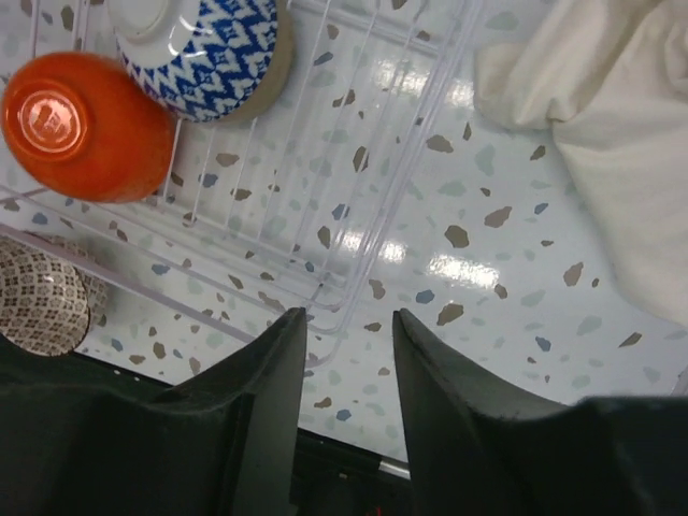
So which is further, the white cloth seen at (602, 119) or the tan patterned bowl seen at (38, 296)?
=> the tan patterned bowl
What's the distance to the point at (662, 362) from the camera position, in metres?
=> 0.336 m
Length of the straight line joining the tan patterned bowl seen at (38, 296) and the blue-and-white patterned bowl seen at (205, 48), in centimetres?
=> 31.7 cm
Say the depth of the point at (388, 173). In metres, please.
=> 0.336 m
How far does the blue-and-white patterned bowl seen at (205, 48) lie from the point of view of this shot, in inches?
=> 9.7 in
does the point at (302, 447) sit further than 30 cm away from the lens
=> yes
